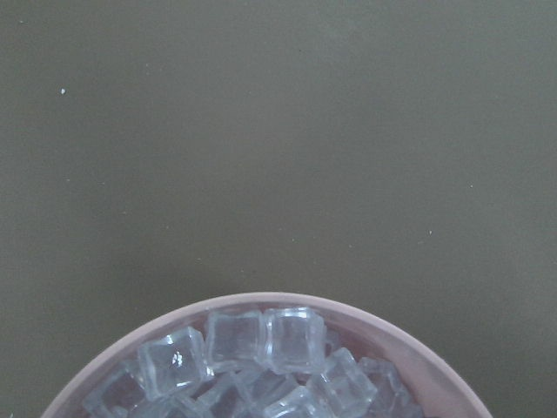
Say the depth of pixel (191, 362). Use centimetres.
About 17.6 cm.

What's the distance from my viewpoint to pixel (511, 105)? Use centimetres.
About 27.4 cm.

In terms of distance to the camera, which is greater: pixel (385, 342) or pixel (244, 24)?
Pixel (244, 24).

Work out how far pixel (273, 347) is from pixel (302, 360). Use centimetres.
About 1.4 cm.

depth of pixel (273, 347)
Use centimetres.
About 17.9 cm.

